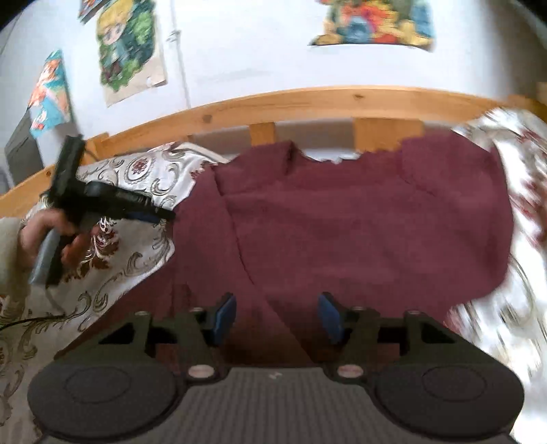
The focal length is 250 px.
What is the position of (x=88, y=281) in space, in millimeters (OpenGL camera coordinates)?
(-310, -73, -327)

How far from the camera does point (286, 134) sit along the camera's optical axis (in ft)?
1.481

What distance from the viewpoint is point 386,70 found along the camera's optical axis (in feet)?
1.192

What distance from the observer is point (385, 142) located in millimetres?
381

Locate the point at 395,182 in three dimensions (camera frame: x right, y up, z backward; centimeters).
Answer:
(14.7, 6.9, -28.5)

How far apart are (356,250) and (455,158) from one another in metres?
0.175

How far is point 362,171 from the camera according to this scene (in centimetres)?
33.9

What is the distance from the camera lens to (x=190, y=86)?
49.3 centimetres

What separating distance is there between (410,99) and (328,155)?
0.188 meters

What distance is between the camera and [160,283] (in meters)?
0.290

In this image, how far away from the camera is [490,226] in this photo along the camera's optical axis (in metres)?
0.168

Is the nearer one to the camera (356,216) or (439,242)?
(439,242)

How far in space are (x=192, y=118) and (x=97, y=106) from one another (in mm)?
449

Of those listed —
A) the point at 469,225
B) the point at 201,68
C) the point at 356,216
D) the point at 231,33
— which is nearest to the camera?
the point at 469,225

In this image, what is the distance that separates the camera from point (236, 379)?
5.3 centimetres

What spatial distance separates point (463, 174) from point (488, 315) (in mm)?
157

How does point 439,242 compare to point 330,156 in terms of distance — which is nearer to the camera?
point 439,242

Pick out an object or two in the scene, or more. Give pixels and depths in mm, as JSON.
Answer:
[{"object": "wooden bed rail", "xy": [308, 106], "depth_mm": 390}, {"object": "floral bedspread", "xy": [130, 260], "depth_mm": 356}, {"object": "maroon garment", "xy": [359, 225], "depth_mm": 259}]
